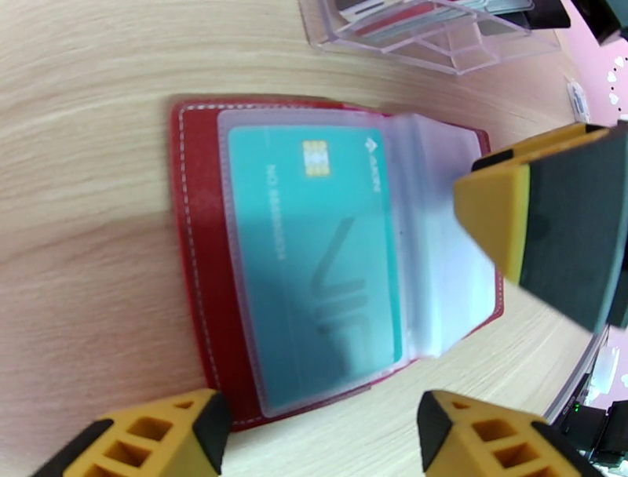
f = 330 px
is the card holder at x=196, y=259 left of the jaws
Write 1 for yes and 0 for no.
1

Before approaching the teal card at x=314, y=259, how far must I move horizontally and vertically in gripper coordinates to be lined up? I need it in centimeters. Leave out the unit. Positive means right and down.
-0.3, -3.5

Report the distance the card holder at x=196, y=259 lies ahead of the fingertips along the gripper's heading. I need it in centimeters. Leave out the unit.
1.7

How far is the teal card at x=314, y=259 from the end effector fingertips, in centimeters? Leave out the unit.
4.5

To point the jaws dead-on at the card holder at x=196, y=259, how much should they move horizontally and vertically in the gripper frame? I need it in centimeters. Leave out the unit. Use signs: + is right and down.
-3.5, -4.1

